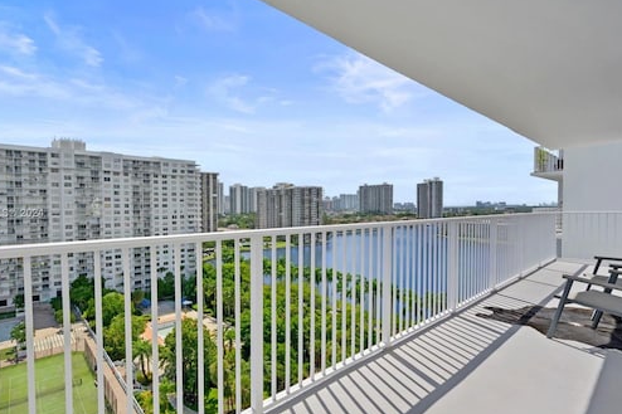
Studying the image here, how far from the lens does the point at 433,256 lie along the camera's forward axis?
153 inches

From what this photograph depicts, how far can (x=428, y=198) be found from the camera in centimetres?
1000

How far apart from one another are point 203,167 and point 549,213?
22.1 feet

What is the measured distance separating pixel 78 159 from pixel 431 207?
8.25 meters

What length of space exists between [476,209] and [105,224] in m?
7.08

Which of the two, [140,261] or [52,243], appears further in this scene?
[140,261]

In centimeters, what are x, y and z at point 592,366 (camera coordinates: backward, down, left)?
(-288, 122, -213)

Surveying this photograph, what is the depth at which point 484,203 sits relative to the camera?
11.3 m

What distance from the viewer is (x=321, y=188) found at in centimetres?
1008

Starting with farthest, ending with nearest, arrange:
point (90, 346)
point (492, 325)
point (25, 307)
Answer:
1. point (492, 325)
2. point (90, 346)
3. point (25, 307)

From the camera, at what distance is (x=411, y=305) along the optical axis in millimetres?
3525

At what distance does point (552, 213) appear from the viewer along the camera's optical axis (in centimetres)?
723

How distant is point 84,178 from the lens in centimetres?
449

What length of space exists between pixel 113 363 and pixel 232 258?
0.82 meters

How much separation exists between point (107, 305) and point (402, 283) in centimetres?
252

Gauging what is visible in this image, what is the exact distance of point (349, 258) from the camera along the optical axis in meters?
2.85

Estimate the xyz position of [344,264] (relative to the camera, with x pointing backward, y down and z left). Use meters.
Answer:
(-2.82, 0.46, -0.25)

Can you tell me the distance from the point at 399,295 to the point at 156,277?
231 cm

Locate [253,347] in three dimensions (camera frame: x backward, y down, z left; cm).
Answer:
(-212, 85, 35)

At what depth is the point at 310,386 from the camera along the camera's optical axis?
95.3 inches

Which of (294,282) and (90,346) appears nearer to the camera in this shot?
(90,346)

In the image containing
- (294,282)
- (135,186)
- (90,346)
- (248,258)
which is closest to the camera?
(90,346)

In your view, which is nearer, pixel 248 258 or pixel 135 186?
pixel 248 258
